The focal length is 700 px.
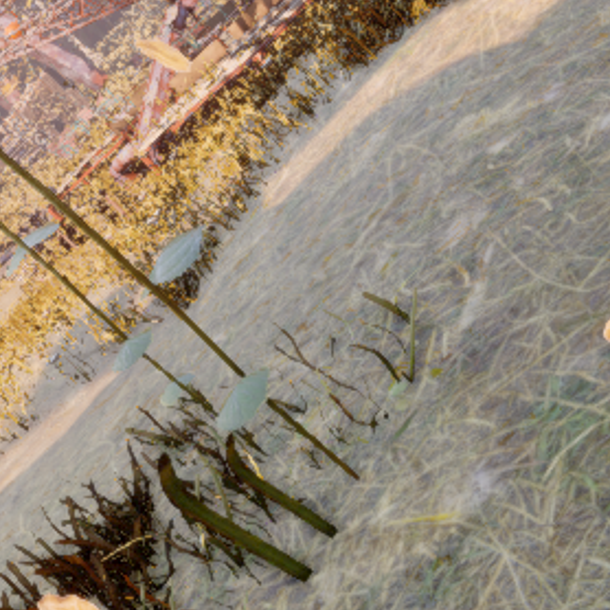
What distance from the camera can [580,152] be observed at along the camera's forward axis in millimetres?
3604

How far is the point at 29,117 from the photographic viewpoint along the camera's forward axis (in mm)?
55261

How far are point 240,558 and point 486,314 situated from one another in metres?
1.53

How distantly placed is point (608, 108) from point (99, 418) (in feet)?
16.5

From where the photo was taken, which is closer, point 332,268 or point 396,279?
point 396,279

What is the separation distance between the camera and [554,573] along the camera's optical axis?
1873 mm

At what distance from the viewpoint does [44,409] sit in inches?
361

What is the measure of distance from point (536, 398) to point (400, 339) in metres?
1.09

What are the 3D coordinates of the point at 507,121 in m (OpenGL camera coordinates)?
(1.33, 1.13, -4.59)

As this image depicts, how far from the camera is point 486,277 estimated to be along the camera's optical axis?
3.34 metres

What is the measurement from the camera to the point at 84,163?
22618 millimetres

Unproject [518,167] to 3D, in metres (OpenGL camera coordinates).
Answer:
(1.22, 0.74, -3.97)

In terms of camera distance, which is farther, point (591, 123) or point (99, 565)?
point (591, 123)

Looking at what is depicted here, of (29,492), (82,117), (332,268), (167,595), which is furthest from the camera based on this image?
(82,117)

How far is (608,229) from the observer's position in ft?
9.61

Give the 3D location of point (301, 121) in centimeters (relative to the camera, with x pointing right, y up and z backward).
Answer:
(5, 208, -893)

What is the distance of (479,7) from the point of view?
6.85 metres

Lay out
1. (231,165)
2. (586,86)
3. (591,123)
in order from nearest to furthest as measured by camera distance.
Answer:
(591,123) → (586,86) → (231,165)

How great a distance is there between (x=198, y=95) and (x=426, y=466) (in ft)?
45.5

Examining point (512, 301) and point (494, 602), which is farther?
point (512, 301)

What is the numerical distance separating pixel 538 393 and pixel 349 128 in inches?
204

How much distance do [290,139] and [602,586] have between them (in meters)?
7.13

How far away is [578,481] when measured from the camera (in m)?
2.06
